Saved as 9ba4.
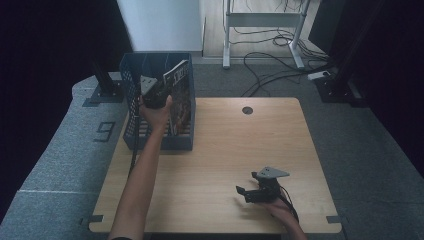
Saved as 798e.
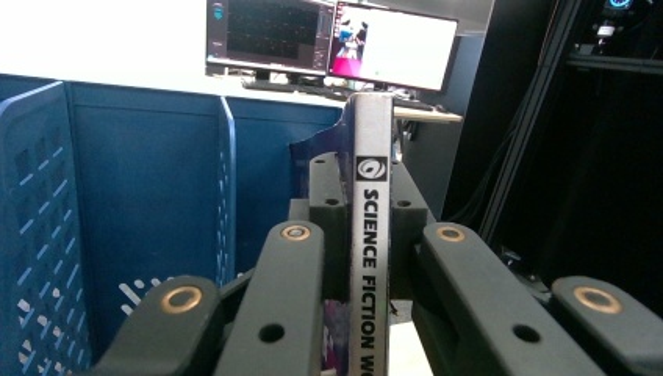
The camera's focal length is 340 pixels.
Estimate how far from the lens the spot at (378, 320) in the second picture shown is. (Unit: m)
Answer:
About 0.080 m
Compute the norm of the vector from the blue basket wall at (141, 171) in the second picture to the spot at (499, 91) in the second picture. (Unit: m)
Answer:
About 1.509 m
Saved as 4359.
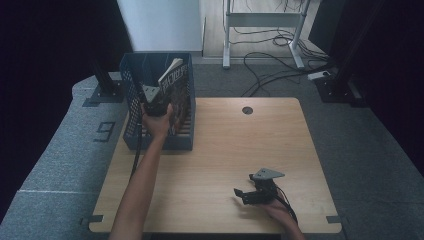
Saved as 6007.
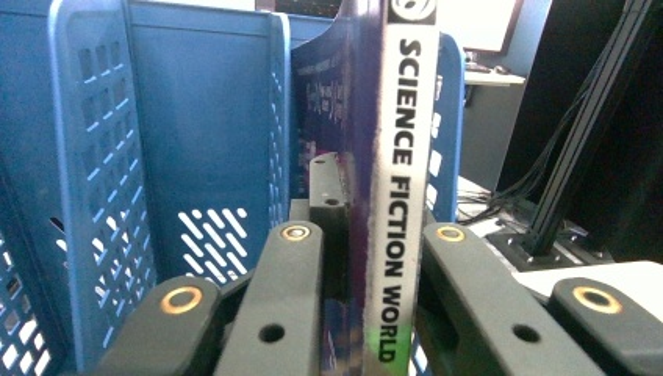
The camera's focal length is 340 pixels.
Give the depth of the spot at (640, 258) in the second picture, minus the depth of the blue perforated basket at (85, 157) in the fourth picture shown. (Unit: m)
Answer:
0.985 m
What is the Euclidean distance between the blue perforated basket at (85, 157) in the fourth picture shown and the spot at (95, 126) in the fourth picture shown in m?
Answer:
About 0.017 m
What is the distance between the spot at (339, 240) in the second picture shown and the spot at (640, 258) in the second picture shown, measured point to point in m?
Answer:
About 1.478 m
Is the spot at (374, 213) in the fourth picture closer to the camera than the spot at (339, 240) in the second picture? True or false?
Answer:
True
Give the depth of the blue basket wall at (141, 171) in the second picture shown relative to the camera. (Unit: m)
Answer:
About 0.213 m
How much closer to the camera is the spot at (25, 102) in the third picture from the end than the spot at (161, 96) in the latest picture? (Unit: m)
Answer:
0.070 m
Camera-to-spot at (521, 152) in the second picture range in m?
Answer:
About 1.350 m
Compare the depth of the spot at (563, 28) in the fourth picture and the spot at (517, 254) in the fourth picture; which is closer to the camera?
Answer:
The spot at (563, 28) in the fourth picture
